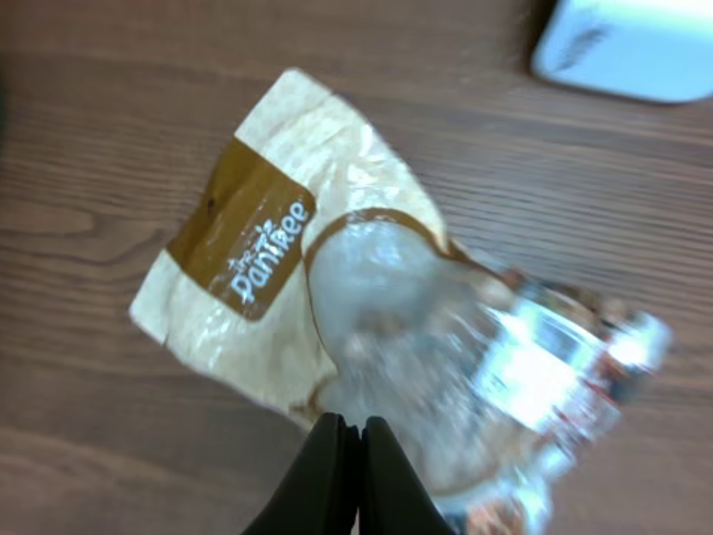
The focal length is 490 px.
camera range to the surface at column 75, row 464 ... 0.26 m
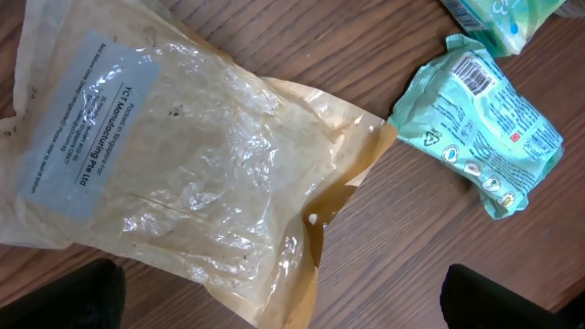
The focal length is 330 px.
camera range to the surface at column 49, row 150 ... 0.14 m
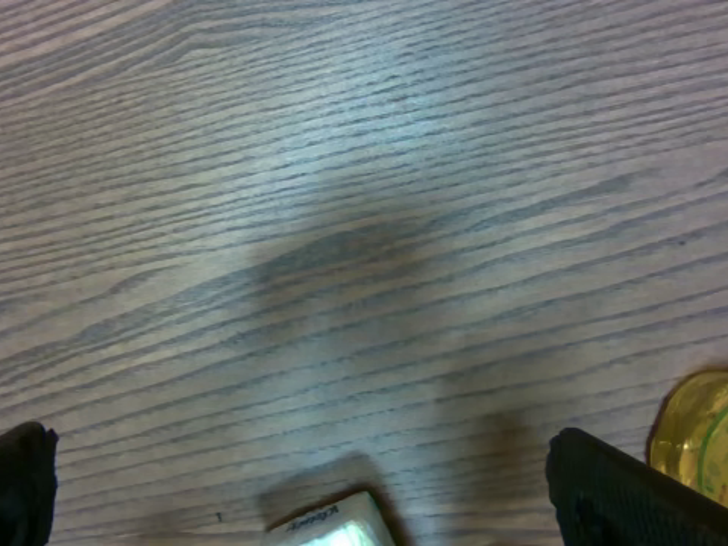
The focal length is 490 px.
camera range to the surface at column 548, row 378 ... 0.20 m
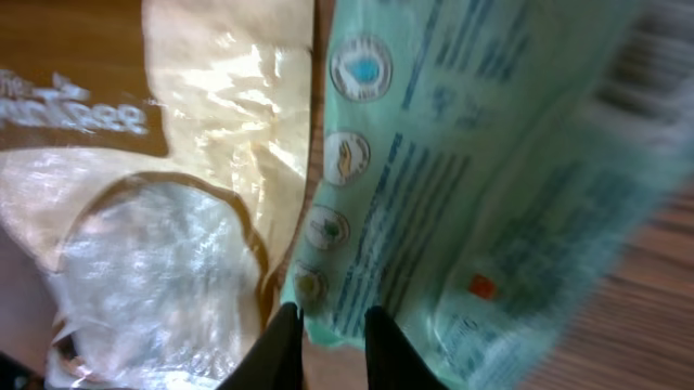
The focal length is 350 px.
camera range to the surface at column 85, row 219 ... 0.13 m
